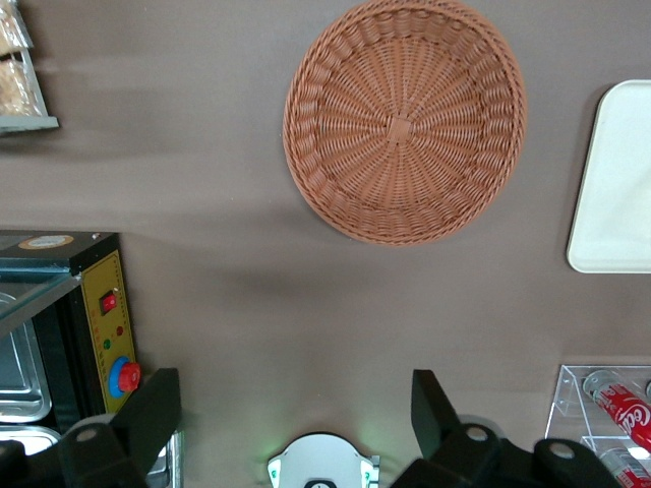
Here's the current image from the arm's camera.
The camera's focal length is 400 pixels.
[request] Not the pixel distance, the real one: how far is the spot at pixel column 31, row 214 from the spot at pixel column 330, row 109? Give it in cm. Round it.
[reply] 46 centimetres
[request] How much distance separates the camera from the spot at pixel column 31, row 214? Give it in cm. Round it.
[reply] 57 centimetres
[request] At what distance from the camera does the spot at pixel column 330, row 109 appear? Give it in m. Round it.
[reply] 0.51 metres
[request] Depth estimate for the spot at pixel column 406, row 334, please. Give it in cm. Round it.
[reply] 63 centimetres
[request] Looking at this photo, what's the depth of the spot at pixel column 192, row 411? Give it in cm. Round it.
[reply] 68 centimetres
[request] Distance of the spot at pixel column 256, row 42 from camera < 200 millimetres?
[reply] nope
